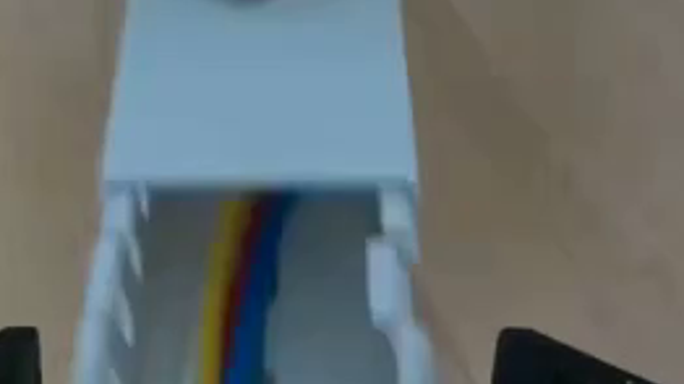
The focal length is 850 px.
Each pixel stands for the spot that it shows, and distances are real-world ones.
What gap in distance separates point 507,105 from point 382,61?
0.077m

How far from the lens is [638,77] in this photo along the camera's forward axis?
218 millimetres

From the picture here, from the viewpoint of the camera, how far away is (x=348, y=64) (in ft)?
0.460

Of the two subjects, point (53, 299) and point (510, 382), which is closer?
point (510, 382)

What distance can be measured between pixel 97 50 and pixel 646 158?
0.447 feet

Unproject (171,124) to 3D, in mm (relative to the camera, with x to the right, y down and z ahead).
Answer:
(-27, -11, 131)

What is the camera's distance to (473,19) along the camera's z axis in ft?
0.750

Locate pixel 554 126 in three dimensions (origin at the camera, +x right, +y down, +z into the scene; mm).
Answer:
(48, -15, 208)

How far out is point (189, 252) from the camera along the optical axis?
0.174m

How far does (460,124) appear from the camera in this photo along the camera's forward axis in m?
0.207

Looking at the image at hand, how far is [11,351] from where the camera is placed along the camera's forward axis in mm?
91

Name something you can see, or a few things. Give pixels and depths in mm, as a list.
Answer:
- uncovered duct (264,356): 165 mm

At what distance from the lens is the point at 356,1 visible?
0.491ft

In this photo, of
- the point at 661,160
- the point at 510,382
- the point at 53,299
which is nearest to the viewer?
the point at 510,382

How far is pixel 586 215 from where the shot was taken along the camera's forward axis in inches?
7.59

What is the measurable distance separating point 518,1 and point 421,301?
9.6 centimetres

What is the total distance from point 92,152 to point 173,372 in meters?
0.065
